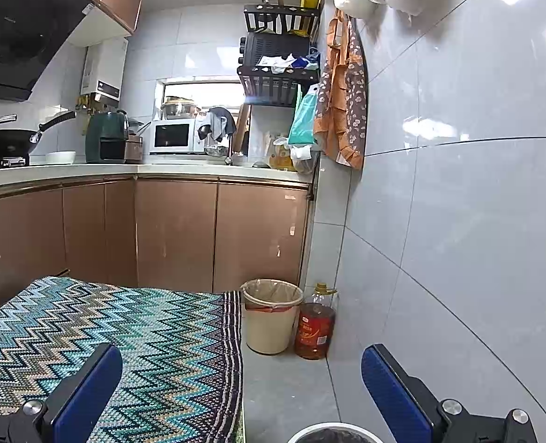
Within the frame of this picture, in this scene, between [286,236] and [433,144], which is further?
[286,236]

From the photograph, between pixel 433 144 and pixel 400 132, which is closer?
pixel 433 144

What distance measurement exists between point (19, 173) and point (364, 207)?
44.66 inches

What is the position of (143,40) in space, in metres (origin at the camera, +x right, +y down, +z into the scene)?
(-0.953, -1.492, 1.776)

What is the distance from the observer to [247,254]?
1.461 meters

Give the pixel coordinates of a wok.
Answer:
[1, 140]

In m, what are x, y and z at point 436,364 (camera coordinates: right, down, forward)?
(0.315, 0.249, 0.422)

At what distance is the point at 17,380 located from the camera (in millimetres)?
261

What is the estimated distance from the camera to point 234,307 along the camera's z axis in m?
0.631

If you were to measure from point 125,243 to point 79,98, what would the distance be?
1.090m

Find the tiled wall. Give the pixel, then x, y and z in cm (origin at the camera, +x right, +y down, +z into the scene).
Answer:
[479, 220], at (33.9, -1.6, 38.1)

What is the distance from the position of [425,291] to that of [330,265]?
2.490 ft

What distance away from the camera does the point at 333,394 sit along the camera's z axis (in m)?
0.970

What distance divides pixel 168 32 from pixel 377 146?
6.239 ft

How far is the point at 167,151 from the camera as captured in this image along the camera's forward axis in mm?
1895

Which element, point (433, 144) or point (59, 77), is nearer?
point (433, 144)

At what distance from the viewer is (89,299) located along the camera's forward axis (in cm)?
57.0

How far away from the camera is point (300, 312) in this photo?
122.7 cm

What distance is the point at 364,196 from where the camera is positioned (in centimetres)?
100.7
